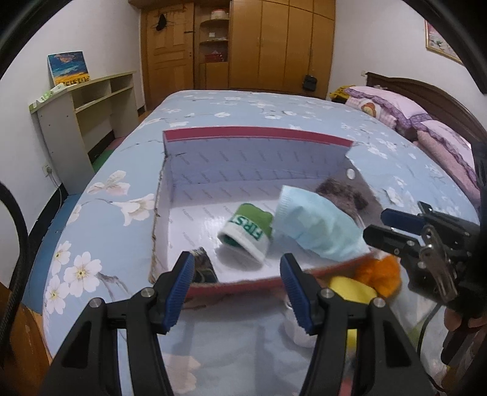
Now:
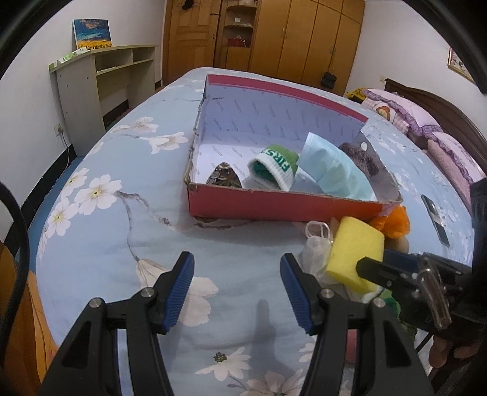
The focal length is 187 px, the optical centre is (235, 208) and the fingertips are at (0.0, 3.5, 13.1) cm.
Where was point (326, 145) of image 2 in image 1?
[304, 198]
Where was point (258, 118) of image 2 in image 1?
[229, 164]
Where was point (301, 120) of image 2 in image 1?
[278, 157]
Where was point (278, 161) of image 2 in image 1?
[249, 230]
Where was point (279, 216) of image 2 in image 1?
[255, 289]
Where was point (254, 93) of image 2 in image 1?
[218, 141]
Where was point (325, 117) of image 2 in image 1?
[304, 150]
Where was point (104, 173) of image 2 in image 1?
[85, 250]
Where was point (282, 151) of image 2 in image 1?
[254, 215]
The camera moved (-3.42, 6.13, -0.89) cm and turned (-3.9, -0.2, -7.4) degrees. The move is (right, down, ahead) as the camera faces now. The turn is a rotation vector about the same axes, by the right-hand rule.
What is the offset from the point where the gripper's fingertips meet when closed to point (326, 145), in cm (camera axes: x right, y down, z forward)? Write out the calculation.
Same point in image 1: (304, 198)
Lens distortion: too large to triangulate
Depth by eye ≈ 18.9 cm
Right of the camera ≈ 10.6 cm
Down from the camera ≈ -7.2 cm
Offset = (right, down, depth) - fingertips = (10.6, -7.2, 18.9) - (0.0, 3.5, 13.1) = (10.6, -10.7, 5.8) cm
Between the fingers? no
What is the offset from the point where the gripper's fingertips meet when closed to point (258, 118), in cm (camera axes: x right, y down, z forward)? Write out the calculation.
Same point in image 1: (229, 164)
Lens distortion: too large to triangulate
Depth by eye ≈ 26.1 cm
Right of the camera ≈ 3.5 cm
Down from the camera ≈ -13.8 cm
Offset = (right, down, depth) - fingertips = (3.5, -13.8, 26.1) - (0.0, 3.5, 13.1) = (3.5, -17.3, 13.0) cm
Between the fingers? no
